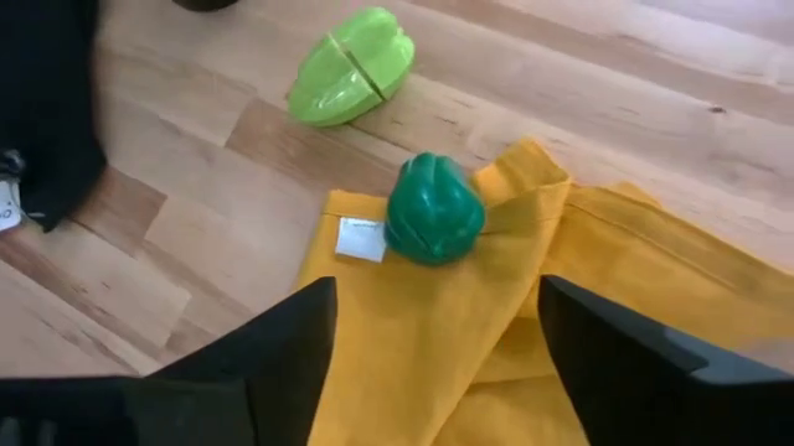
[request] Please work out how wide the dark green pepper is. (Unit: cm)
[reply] 4.5 cm.
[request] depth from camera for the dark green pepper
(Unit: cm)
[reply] 18.1 cm.
